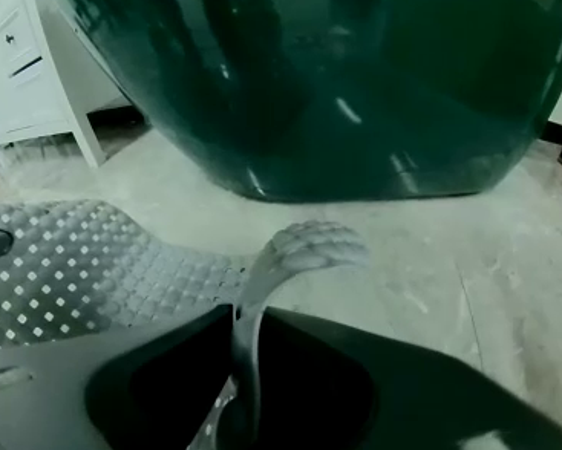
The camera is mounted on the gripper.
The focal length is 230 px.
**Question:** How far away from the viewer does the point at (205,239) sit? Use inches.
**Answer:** 17.4 in.

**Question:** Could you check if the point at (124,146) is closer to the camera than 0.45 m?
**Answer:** Nope.

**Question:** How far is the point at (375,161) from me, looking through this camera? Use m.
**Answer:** 0.400 m.

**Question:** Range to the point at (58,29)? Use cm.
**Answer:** 37.0 cm.

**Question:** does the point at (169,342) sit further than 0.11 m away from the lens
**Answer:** Nope.

